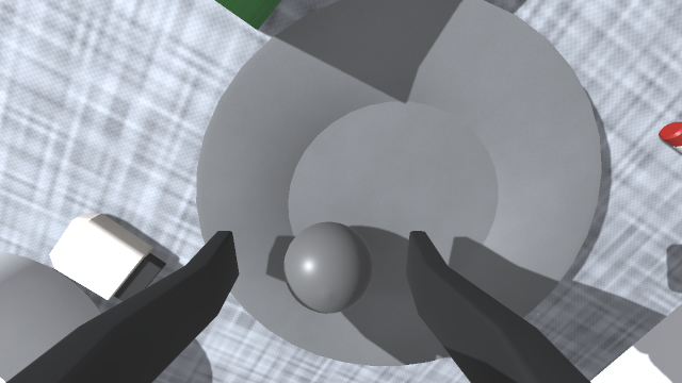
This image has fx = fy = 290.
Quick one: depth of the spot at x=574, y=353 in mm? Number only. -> 186
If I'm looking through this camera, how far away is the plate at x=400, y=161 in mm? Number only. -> 139
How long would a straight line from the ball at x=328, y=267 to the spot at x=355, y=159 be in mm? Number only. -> 53
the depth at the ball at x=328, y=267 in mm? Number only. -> 113
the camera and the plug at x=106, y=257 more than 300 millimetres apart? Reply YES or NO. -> NO
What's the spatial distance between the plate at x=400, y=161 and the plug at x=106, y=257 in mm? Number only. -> 154
